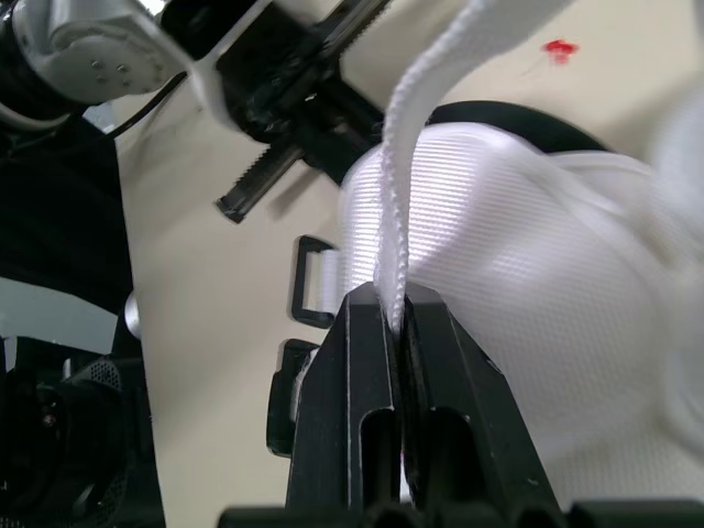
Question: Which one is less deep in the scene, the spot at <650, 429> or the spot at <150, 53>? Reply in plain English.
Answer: The spot at <650, 429> is closer.

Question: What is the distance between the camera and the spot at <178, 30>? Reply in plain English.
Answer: 13.7 cm.

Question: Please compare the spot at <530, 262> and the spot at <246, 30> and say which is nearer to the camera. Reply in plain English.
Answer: It looks like the spot at <530, 262> is nearer.

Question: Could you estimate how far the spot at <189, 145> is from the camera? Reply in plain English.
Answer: Estimated at 27.9 cm.

